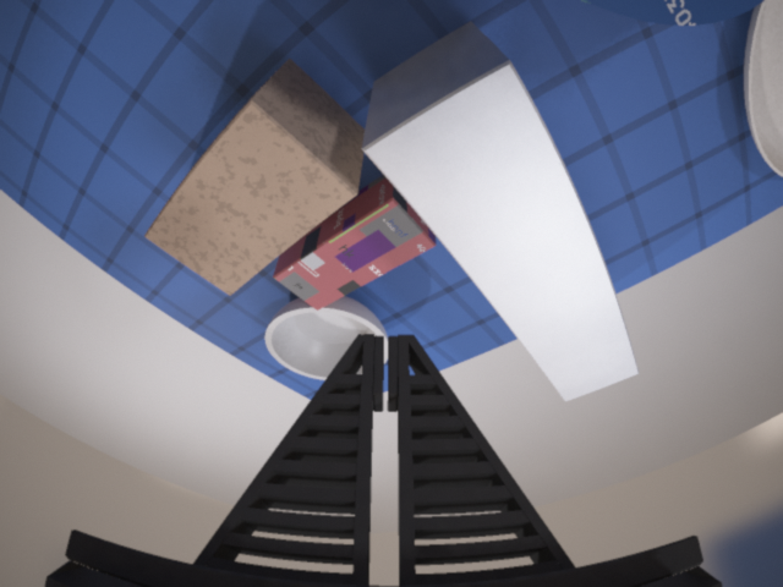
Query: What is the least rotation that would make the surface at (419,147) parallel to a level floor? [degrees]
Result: 0
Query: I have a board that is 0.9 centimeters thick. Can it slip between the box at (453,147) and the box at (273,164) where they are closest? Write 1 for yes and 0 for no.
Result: 1
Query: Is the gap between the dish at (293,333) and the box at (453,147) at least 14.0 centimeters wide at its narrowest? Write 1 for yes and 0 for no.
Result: 0
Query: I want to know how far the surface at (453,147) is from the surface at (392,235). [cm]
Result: 7.7
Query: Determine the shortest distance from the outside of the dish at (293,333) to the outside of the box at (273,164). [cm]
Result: 4.6
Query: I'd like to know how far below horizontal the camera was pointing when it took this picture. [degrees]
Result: 43
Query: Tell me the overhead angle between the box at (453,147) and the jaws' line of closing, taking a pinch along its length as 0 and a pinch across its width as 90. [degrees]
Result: 53
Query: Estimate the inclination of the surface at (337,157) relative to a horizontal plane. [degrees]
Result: 90
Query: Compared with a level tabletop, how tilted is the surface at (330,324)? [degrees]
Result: 0
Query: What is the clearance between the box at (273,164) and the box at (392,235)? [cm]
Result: 1.8
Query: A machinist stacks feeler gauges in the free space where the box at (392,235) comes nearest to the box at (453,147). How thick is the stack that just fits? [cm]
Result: 1.7
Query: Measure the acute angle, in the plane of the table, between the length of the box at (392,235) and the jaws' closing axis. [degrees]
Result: 39
